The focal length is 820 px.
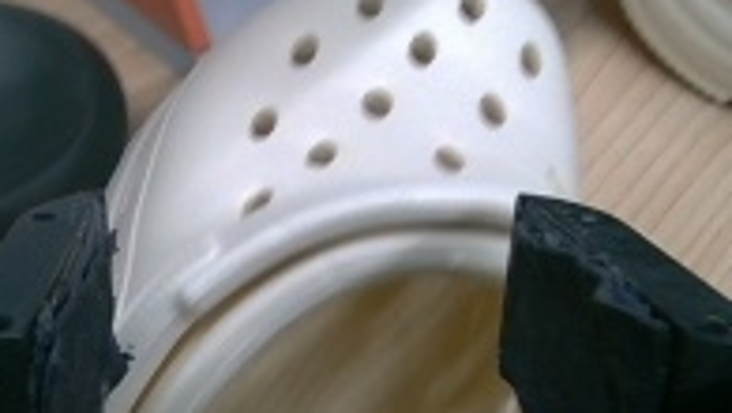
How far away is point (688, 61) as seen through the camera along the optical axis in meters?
0.299

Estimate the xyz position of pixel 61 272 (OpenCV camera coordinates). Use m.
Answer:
(-0.031, 0.007, 0.080)

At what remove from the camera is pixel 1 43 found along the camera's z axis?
8.04 inches

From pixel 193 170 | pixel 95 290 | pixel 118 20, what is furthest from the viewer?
pixel 118 20

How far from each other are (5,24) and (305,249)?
13.5 centimetres

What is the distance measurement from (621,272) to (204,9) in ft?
0.651

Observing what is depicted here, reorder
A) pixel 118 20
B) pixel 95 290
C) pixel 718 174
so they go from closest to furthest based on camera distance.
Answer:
1. pixel 95 290
2. pixel 118 20
3. pixel 718 174

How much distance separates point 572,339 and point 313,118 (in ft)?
0.288

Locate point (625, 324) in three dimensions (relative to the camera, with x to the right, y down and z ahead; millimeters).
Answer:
(24, 11, 82)

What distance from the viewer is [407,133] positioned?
0.546 ft

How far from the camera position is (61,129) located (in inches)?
7.72

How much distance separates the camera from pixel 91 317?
0.088m

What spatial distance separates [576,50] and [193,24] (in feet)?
0.460

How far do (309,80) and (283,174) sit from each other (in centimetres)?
2.6

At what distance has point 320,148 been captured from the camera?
163 millimetres

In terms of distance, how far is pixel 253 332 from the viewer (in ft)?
0.380

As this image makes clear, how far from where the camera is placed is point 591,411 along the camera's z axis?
0.288 ft

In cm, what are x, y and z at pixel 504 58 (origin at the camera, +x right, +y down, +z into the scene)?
(2.9, -3.2, 18.6)

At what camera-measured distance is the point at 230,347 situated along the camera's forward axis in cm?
11.4

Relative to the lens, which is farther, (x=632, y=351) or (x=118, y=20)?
(x=118, y=20)

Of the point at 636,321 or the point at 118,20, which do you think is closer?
the point at 636,321

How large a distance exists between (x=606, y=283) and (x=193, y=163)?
9.8 centimetres

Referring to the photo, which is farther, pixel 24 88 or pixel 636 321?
pixel 24 88
